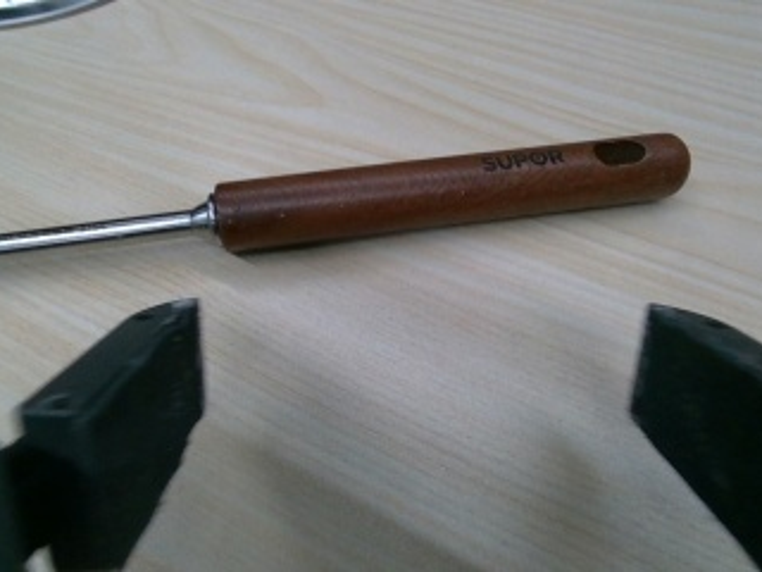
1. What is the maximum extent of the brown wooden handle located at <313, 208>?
12.5 centimeters.
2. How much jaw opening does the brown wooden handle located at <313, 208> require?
1.7 centimeters.
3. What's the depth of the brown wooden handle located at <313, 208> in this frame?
12.9 centimeters.
